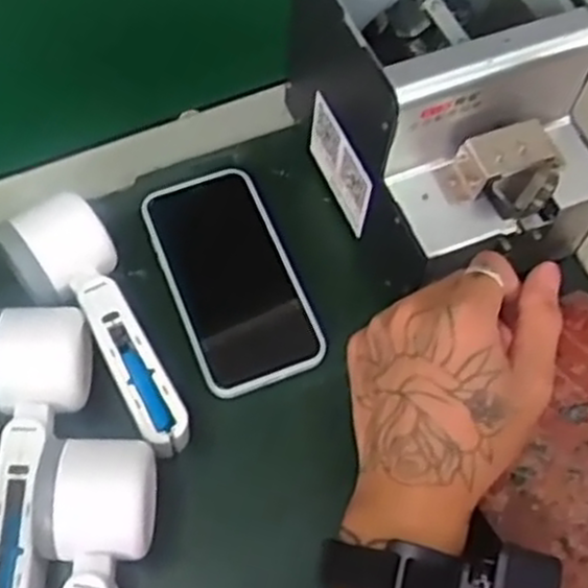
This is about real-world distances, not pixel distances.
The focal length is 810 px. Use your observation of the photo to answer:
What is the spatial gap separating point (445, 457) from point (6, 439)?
0.219m

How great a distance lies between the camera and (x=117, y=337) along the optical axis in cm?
45.0

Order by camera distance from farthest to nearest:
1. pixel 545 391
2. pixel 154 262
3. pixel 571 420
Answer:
pixel 154 262 > pixel 571 420 > pixel 545 391

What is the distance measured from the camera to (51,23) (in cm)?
109.1

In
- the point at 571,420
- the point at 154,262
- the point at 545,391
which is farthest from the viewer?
the point at 154,262

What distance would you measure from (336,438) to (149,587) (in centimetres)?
12.8

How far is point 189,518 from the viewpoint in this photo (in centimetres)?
44.0

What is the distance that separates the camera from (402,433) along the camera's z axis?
0.387m

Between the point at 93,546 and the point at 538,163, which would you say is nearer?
the point at 93,546

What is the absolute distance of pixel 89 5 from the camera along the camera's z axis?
1063mm

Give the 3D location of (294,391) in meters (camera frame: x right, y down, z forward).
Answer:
(0.000, 0.056, 0.475)

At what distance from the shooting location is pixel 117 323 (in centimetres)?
44.9

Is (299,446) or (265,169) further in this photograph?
(265,169)

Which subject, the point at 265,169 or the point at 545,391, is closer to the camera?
the point at 545,391

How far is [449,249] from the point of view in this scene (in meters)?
0.434

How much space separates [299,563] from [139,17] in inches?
33.90

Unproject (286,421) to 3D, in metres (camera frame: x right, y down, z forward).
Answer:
(-0.004, 0.073, 0.469)

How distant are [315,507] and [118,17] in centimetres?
84.1

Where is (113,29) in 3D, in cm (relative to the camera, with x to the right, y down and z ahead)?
(-25.1, -36.7, 110.1)

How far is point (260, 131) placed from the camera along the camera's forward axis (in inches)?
22.80

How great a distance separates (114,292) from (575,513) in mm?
266

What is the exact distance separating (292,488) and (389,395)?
96 mm

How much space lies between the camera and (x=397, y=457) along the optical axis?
0.387 metres
